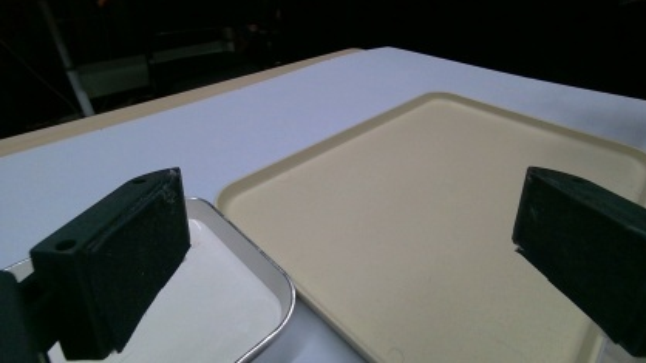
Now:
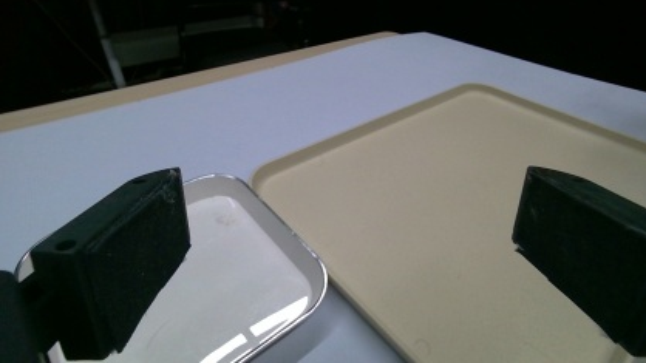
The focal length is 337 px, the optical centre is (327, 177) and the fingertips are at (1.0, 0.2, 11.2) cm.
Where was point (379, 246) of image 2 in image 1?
[348, 257]
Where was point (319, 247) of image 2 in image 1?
[286, 263]
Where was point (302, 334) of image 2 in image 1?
[272, 353]
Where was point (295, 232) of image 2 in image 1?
[262, 249]
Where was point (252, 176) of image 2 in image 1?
[218, 197]
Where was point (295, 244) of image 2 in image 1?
[263, 262]
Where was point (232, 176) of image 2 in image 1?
[197, 198]
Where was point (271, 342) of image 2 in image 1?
[243, 361]
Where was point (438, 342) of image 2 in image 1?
[412, 349]
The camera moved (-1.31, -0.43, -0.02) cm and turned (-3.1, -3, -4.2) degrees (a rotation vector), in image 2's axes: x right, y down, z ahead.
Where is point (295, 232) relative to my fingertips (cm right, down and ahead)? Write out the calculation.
In image 1: (262, 249)
Lens distortion: small
Without the rotation = (262, 249) rotated by (3.1, 3, 4.2) degrees = (276, 225)
Parallax in x = 276 - 295 = -19 px
Pixels from centre = 276 - 327 = -51 px
Depth = (focal length · move right - pixels from centre · move ahead) / parallax = (337 · (-1.31) - (-51) · (-0.02)) / (-19) = (-441.47 - 1.02) / (-19) = -442.49 / (-19) = 23.3 cm
Right of the camera = (x - centre x) · depth / focal length = (295 - 327) · 23.3 / 337 = -2.2 cm
Down from the camera = (y - centre y) · depth / focal length = (232 - 177) · 23.3 / 337 = 3.8 cm
Offset = (right, down, depth) - fingertips = (-2.2, 3.8, 23.3) - (1.0, 0.2, 11.2) = (-3.2, 3.6, 12.1) cm
Between the fingers? no
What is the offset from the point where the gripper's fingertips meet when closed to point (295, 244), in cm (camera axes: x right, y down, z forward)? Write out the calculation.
In image 1: (263, 262)
Lens distortion: small
Without the rotation = (263, 262) rotated by (3.1, 3, 4.2) degrees = (276, 238)
Parallax in x = 276 - 295 = -19 px
Pixels from centre = 276 - 327 = -51 px
Depth = (focal length · move right - pixels from centre · move ahead) / parallax = (337 · (-1.31) - (-51) · (-0.02)) / (-19) = (-441.47 - 1.02) / (-19) = -442.49 / (-19) = 23.3 cm
Right of the camera = (x - centre x) · depth / focal length = (295 - 327) · 23.3 / 337 = -2.2 cm
Down from the camera = (y - centre y) · depth / focal length = (244 - 177) · 23.3 / 337 = 4.6 cm
Offset = (right, down, depth) - fingertips = (-2.2, 4.6, 23.3) - (1.0, 0.2, 11.2) = (-3.2, 4.4, 12.1) cm
Between the fingers? no
